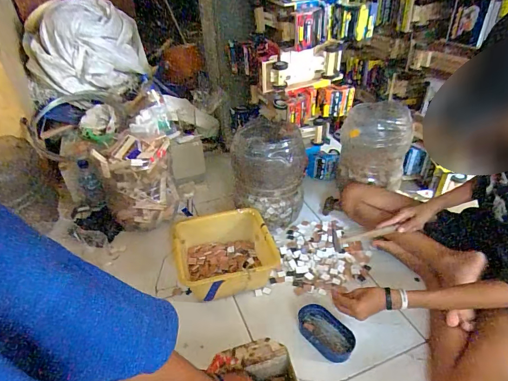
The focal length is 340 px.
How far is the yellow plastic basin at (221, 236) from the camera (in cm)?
102.4
